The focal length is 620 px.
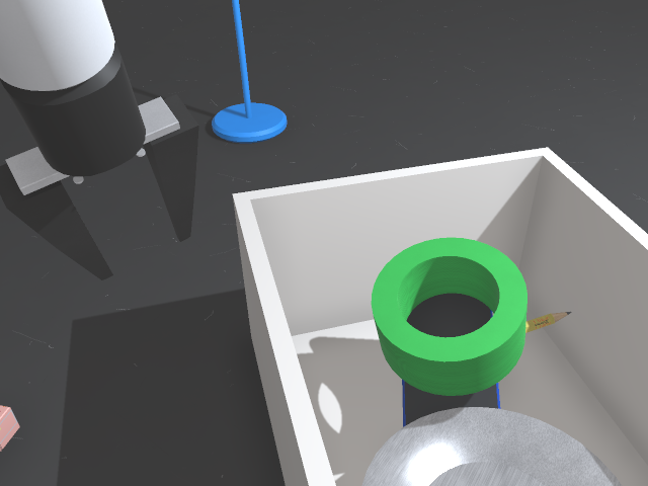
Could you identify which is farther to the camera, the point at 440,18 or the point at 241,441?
the point at 440,18

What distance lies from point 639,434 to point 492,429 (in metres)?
0.133

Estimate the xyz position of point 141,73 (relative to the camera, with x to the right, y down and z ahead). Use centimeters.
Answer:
(-34.8, -32.4, 120.0)

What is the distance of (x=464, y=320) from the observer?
1.684ft

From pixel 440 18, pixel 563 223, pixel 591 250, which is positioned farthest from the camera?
pixel 440 18

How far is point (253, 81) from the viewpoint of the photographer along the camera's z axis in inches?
45.68

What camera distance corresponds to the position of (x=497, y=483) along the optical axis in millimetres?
442

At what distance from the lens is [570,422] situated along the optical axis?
0.529 metres

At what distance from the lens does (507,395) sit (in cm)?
55.5

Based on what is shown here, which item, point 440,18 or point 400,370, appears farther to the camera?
point 440,18

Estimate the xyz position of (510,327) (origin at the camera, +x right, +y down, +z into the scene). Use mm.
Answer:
(131, 59, 428)

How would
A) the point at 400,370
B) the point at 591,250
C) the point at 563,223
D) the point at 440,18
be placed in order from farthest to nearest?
1. the point at 440,18
2. the point at 563,223
3. the point at 591,250
4. the point at 400,370

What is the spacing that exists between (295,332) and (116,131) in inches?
13.91

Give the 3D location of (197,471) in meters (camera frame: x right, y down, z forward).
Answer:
(-0.102, 0.185, 0.508)

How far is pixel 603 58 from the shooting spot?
4.042 feet

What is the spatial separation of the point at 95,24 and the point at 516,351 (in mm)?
345

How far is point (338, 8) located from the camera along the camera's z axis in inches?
59.99

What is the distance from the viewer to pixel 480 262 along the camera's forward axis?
472mm

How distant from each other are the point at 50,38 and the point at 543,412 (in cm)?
47.6

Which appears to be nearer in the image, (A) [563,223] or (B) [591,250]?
(B) [591,250]

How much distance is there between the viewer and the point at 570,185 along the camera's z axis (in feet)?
1.750

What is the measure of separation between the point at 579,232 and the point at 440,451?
22.6cm

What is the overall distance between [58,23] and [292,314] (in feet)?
1.300
